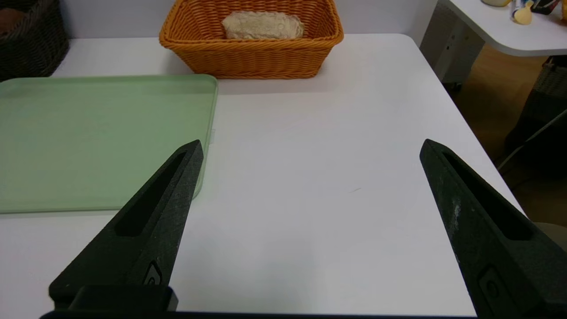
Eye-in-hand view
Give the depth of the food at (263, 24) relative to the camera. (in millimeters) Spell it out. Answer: five hundred thirty-three millimetres
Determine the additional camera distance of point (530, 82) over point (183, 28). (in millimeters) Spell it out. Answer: one thousand two hundred seventy-four millimetres
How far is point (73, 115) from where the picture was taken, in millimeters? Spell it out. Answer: four hundred fifty-four millimetres
